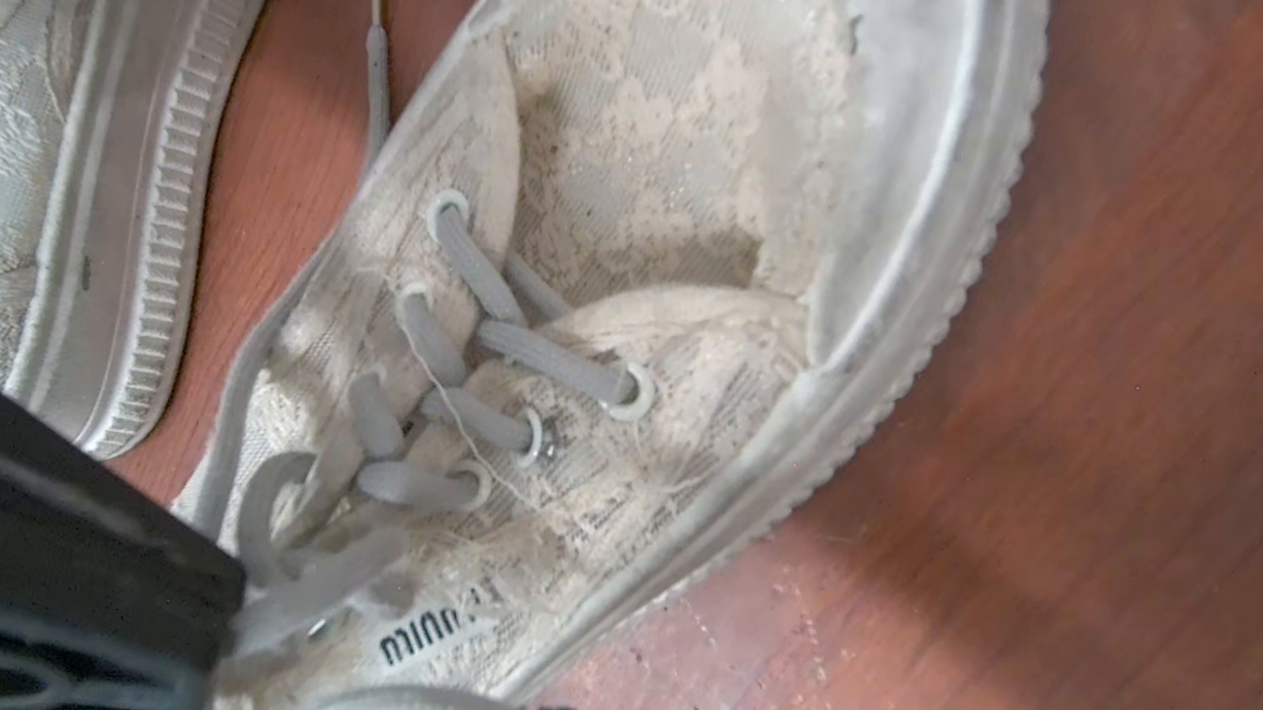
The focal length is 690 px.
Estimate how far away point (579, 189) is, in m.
0.12
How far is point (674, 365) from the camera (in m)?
0.10
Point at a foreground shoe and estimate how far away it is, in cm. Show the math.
Position in the image: (632, 287)
Edge pixels: (309, 265), (729, 551)
Span in pixels = √((729 - 309)² + (551 - 265)²) = 508 px
True span ≈ 8.8 cm
Depth = focal length × true span / span in pixels = 690 × 8.8 / 508 = 12.0 cm
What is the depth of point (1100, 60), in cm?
11.5
